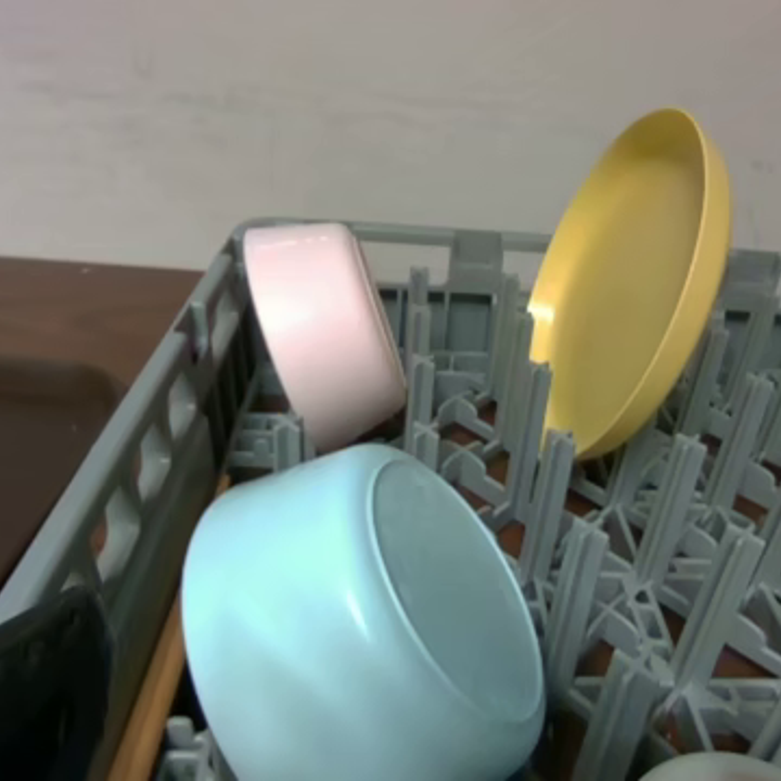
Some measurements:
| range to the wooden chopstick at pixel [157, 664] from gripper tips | 20.2 centimetres |
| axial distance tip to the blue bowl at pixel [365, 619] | 5.5 centimetres |
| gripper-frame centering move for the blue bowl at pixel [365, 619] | left 1.9 centimetres and down 4.7 centimetres |
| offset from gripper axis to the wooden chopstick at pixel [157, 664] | left 10.5 centimetres and down 12.6 centimetres |
